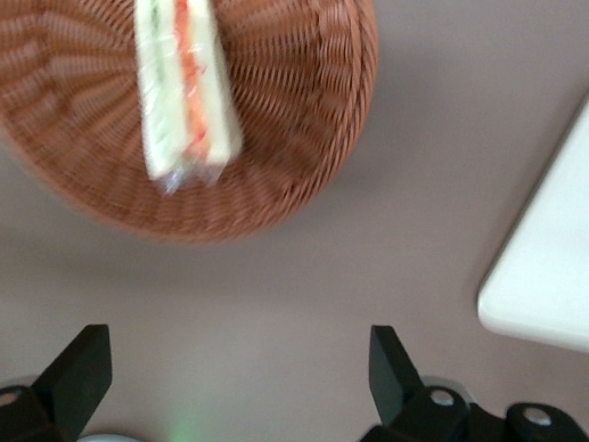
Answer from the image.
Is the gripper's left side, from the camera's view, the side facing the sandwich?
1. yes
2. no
1. yes
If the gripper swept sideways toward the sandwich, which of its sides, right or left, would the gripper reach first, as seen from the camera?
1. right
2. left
1. right
